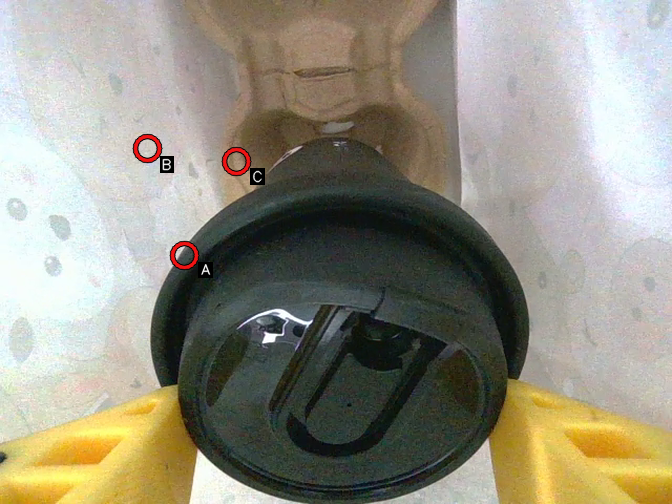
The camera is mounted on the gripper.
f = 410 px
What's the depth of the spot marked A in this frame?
roughly 8.2 centimeters
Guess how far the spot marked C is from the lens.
roughly 20.2 centimeters
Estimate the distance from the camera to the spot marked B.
roughly 15.2 centimeters
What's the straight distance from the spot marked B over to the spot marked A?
roughly 9.0 centimeters
